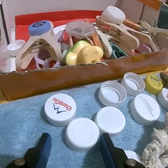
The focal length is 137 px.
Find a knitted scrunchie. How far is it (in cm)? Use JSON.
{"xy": [166, 139], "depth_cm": 10.6}
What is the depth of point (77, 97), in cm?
15.4
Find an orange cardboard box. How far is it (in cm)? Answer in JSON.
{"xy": [75, 78], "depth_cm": 14.7}
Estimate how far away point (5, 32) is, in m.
0.179
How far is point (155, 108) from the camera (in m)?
0.142
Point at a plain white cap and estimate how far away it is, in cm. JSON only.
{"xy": [81, 137], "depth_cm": 11.7}
